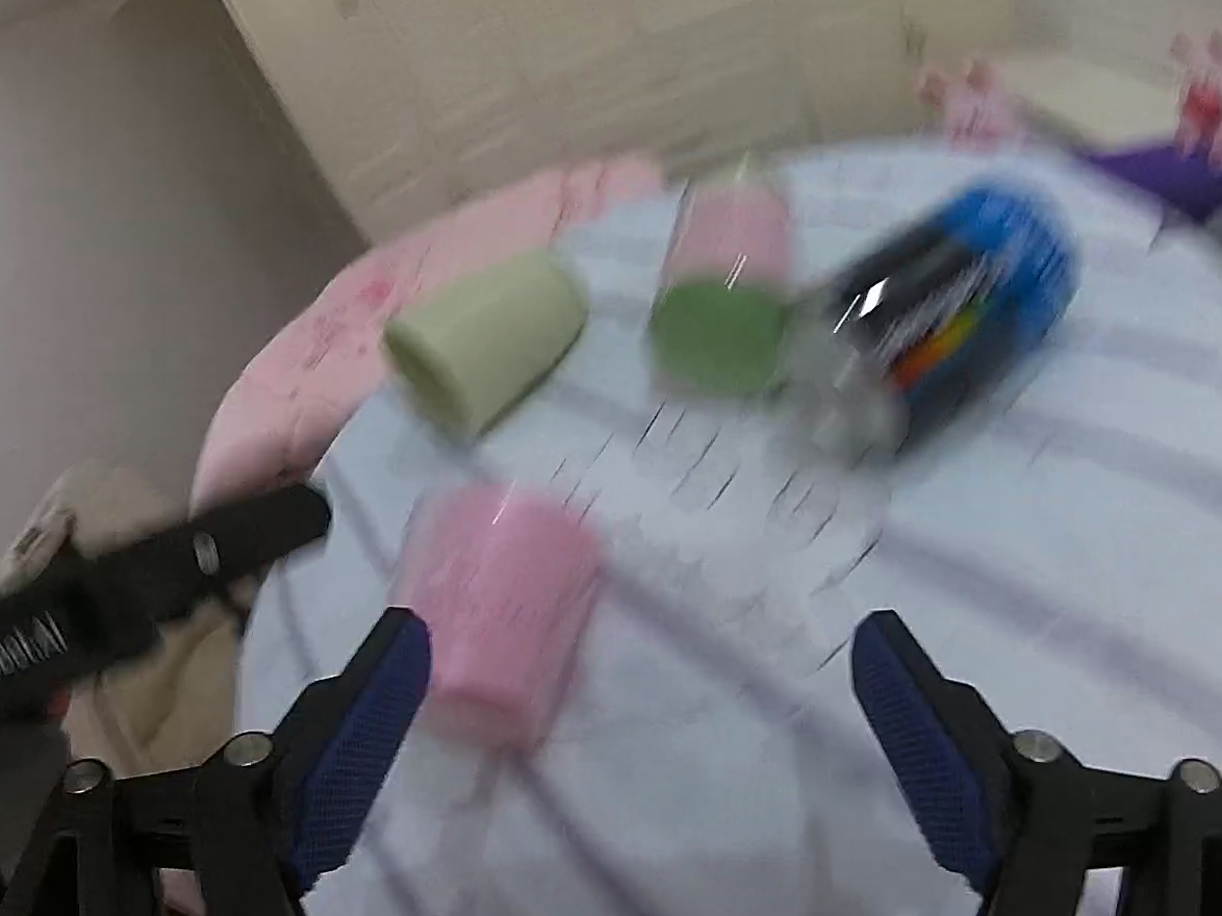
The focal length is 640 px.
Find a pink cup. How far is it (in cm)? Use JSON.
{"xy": [502, 566], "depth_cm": 18.5}
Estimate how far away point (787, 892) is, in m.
0.12
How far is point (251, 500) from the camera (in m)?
0.12
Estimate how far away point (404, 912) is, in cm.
14.9
